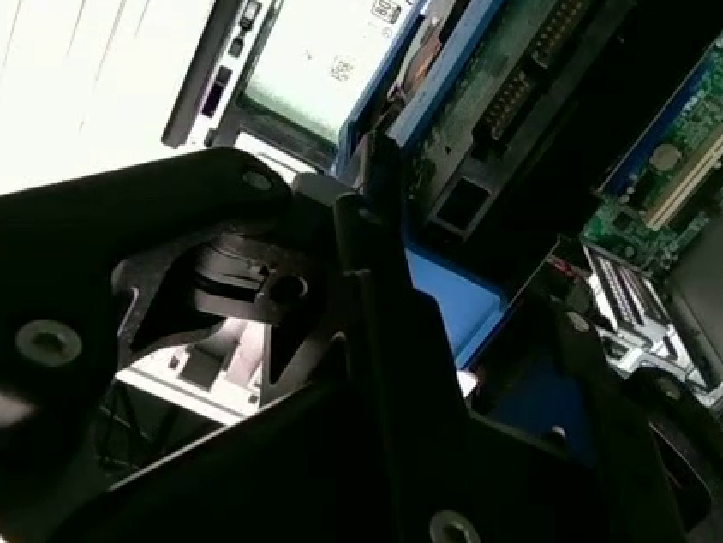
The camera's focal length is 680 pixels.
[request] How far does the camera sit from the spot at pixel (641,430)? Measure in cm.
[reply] 9.7 cm
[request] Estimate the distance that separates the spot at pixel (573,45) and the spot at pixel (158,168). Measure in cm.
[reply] 7.2 cm
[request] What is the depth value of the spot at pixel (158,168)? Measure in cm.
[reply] 10.0 cm
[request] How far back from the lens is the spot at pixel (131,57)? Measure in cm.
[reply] 48.3 cm
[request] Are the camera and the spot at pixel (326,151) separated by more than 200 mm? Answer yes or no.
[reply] yes
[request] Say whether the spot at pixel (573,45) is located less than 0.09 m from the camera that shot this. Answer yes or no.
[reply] no
